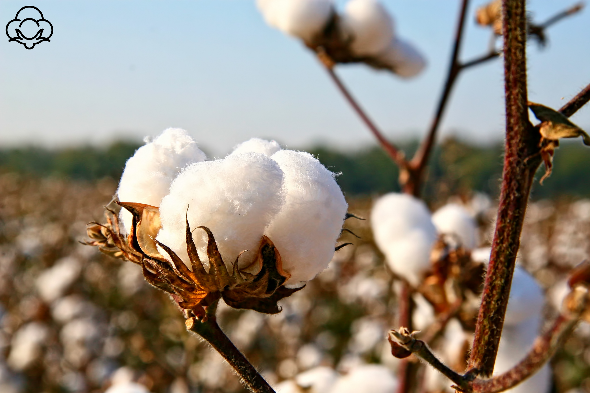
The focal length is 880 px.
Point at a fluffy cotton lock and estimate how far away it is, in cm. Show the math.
Pixel: (307, 215)
Endpoints: (307, 152), (307, 280)
Size in pixels = 280 - 152 = 128 px
True size ≈ 4.0 cm
Distance = focal length · true size / size in pixels = 880 · 4.0 / 128 = 27.5 cm
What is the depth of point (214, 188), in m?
0.266
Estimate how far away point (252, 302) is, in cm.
28.1
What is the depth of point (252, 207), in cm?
26.4
